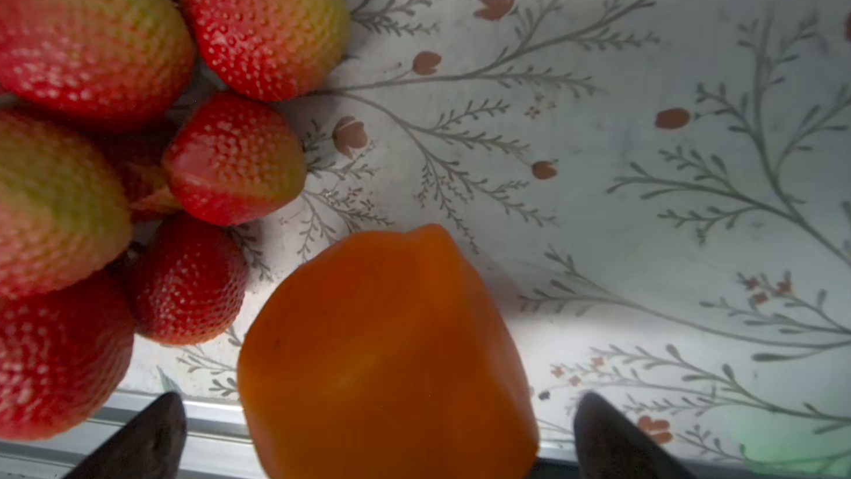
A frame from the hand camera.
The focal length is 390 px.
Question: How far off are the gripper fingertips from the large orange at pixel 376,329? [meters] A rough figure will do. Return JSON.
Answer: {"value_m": 0.03}

